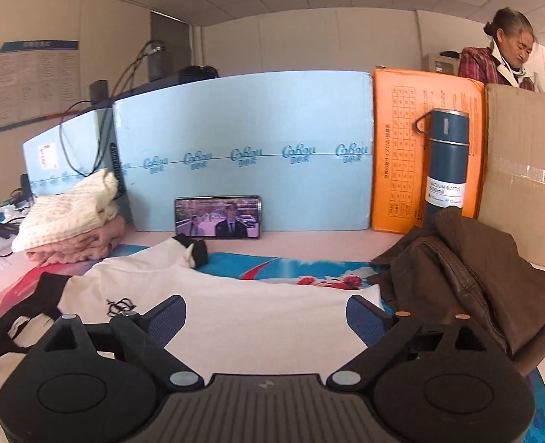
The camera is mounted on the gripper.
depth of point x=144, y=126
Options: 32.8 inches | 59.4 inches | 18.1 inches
18.1 inches
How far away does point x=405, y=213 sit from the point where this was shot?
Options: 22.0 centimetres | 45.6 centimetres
45.6 centimetres
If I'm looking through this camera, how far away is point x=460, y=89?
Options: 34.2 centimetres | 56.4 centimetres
34.2 centimetres
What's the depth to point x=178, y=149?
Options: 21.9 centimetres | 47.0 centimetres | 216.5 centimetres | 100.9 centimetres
47.0 centimetres
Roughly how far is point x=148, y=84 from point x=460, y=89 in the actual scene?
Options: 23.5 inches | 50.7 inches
23.5 inches
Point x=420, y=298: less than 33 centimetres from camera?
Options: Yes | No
Yes
